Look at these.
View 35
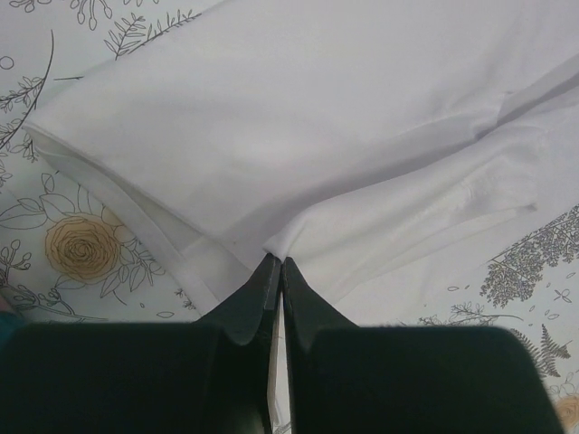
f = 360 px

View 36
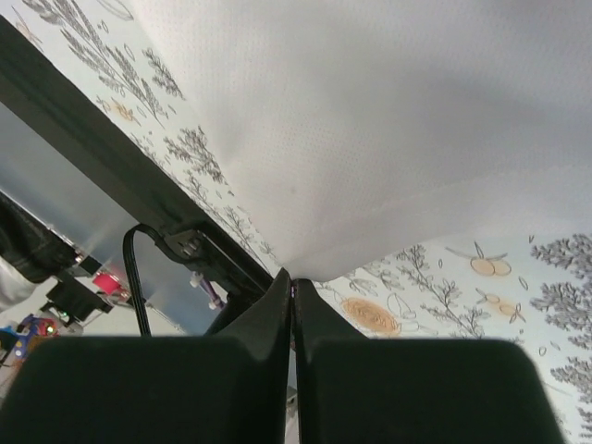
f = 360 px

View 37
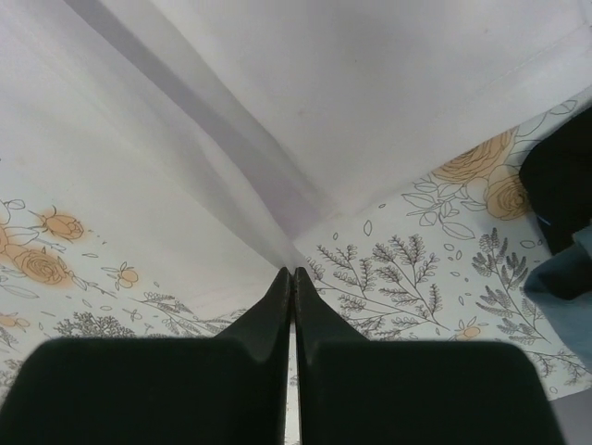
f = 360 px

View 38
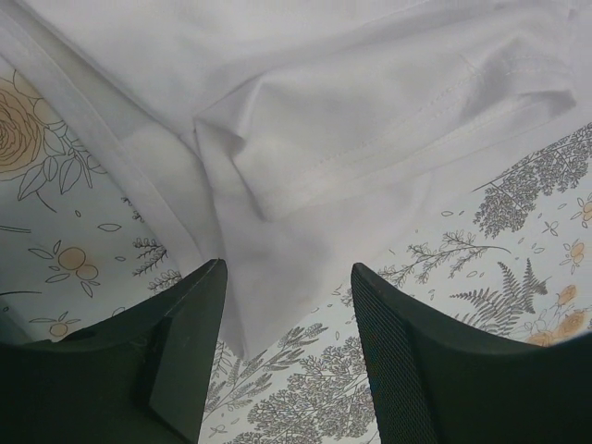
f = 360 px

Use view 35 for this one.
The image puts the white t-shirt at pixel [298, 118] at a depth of 195 mm.
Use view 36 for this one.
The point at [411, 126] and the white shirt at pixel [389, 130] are 7 mm apart.
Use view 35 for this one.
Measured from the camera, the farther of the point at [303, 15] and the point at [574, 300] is the point at [574, 300].
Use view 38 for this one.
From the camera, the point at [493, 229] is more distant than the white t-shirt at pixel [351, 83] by 81 mm.
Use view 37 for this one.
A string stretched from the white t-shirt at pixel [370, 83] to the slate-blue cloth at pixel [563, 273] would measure 109 mm.
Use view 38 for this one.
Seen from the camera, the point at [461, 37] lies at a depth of 164 mm.
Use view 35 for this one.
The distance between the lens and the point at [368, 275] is 221 mm.
